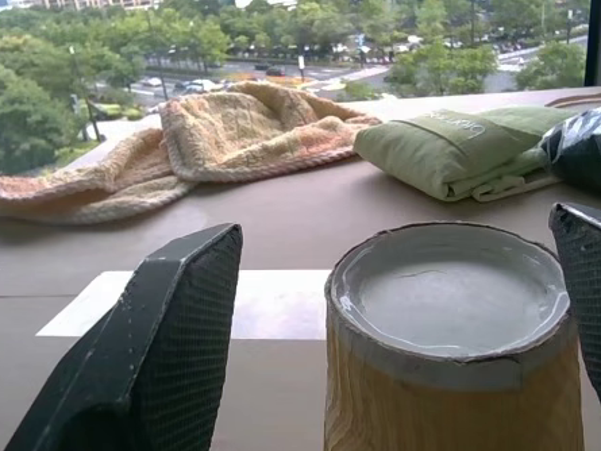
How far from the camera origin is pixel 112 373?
2.45 inches

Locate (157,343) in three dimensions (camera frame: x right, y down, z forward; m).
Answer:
(-0.017, 0.014, 0.066)

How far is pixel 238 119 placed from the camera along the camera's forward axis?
50.9cm

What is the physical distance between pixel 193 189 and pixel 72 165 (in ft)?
0.36

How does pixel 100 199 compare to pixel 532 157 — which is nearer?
pixel 532 157

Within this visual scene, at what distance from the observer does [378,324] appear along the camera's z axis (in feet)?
0.31

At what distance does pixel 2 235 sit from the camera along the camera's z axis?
423mm

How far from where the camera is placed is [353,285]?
106 millimetres

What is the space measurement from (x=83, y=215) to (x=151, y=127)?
5.27 inches

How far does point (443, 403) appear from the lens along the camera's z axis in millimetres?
83

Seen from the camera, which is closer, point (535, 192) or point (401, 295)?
point (401, 295)

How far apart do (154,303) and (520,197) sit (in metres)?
0.33

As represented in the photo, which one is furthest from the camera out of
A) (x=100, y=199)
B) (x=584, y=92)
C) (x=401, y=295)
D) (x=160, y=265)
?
(x=584, y=92)

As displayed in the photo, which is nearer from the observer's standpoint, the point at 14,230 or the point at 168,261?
the point at 168,261

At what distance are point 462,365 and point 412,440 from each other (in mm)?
16

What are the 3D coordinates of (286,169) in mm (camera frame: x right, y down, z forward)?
(-11, -49, 461)

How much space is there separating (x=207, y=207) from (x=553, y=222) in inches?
13.47

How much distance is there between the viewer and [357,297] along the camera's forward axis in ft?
0.34

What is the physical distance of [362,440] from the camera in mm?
96

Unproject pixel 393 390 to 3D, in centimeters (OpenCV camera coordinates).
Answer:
(1.5, 2.7, 8.7)

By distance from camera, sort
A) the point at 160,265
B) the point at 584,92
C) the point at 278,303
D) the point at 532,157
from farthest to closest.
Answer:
the point at 584,92 > the point at 532,157 > the point at 278,303 > the point at 160,265

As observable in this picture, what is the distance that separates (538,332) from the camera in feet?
0.28

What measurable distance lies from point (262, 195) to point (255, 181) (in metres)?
0.03
